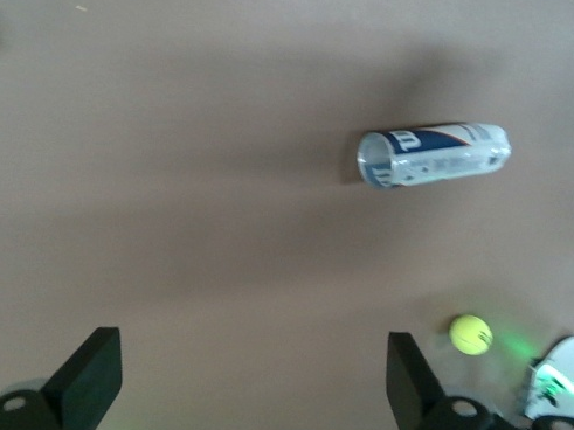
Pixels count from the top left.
How wide does the can at (426, 154) measure? No need to be exact.
Answer:
0.07m.
depth of the can at (426, 154)
No need to be exact.
Answer:
0.58m.
